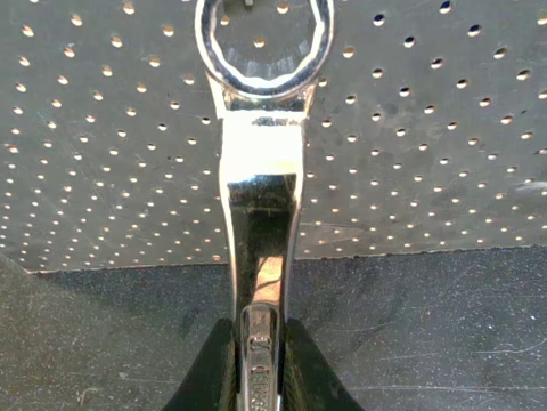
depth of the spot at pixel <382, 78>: 18 cm
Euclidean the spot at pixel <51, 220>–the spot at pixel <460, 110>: 29 cm
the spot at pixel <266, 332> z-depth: 8 cm
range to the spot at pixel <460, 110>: 19 cm
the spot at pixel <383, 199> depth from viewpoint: 25 cm
